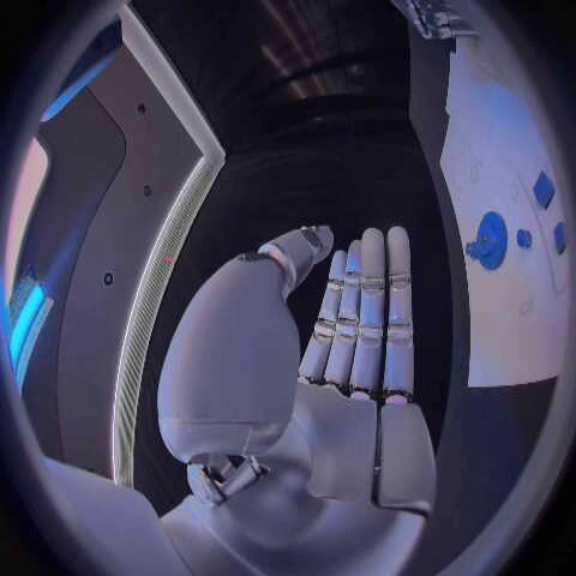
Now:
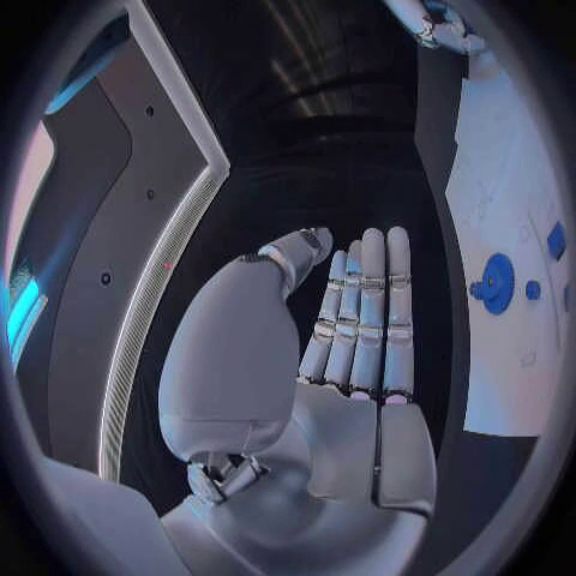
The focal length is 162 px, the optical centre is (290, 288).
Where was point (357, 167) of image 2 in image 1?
[352, 146]
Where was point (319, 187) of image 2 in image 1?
[316, 168]
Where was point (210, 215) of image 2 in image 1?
[208, 205]
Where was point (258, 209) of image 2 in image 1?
[256, 194]
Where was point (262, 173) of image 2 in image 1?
[258, 158]
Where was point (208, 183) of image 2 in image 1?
[204, 172]
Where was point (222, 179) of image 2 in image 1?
[218, 168]
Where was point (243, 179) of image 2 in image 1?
[239, 166]
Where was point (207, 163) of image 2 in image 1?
[201, 154]
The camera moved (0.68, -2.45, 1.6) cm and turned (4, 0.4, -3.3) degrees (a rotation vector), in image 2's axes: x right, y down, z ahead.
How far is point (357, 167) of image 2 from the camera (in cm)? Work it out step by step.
In image 1: (352, 146)
Lens distortion: too large to triangulate
Depth by eye ≈ 90.3 cm
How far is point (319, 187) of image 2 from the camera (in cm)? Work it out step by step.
In image 1: (316, 168)
Lens distortion: too large to triangulate
Depth by eye ≈ 95.2 cm
